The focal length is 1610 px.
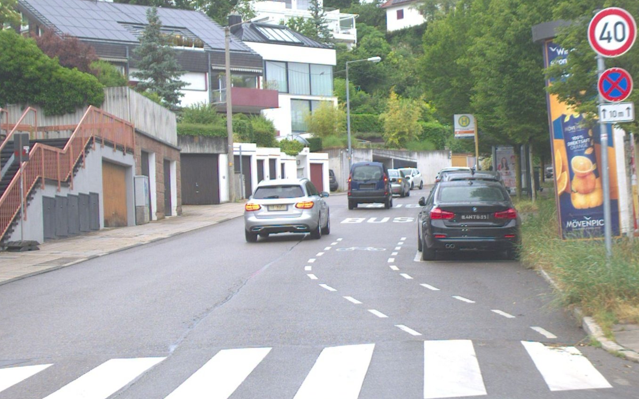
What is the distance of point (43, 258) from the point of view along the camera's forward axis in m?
33.6

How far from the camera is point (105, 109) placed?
45.7 metres

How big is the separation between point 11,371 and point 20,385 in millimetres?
1062

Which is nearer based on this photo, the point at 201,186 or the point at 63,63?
the point at 63,63

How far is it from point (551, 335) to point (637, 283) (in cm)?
114

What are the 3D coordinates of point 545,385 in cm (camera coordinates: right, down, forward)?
(184, 150, 1312)

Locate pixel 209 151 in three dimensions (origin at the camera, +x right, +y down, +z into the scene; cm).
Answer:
(-499, -217, 7320)

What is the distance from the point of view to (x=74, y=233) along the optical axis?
41566mm

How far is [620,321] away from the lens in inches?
678

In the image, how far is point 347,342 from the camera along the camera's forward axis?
55.8ft

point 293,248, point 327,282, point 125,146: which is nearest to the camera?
point 327,282

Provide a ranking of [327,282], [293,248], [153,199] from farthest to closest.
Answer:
[153,199] > [293,248] > [327,282]

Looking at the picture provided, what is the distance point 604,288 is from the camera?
17.9 meters

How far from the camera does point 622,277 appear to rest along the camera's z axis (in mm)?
17861

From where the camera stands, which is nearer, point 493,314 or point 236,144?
point 493,314

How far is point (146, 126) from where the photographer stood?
2038 inches

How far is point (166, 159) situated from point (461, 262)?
2809cm

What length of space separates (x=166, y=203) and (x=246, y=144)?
19.0 m

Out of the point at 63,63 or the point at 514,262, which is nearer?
the point at 514,262

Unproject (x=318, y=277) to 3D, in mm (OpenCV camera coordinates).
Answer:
(-18, 1225, 25551)

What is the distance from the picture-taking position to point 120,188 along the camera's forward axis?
159ft

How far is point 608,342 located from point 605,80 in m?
6.88

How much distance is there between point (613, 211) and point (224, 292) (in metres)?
6.84
